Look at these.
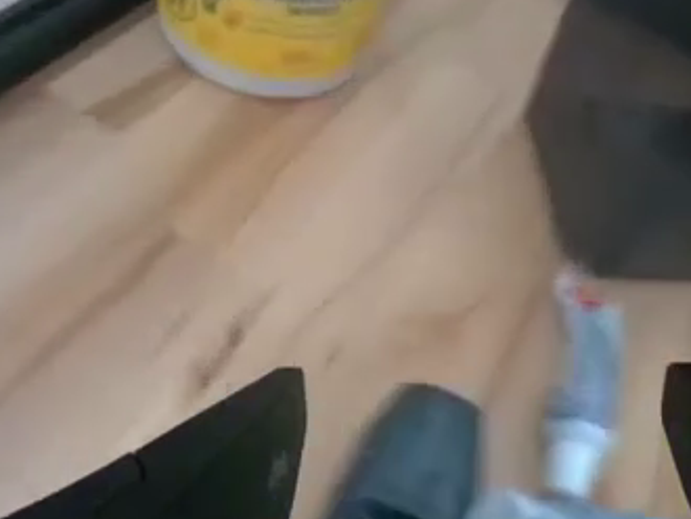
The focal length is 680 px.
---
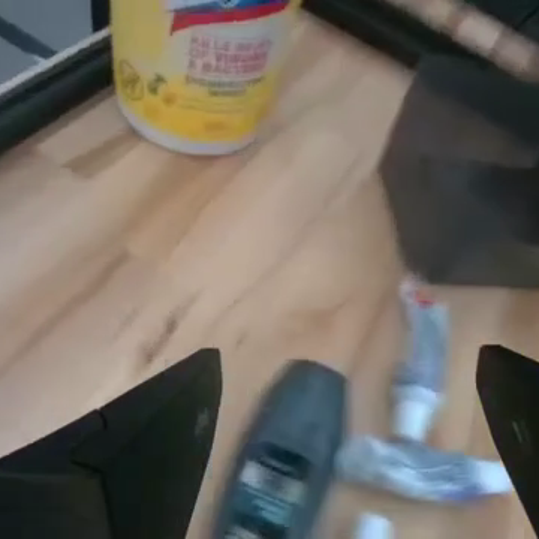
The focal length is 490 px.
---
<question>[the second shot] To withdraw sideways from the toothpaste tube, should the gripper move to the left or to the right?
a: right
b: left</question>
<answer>b</answer>
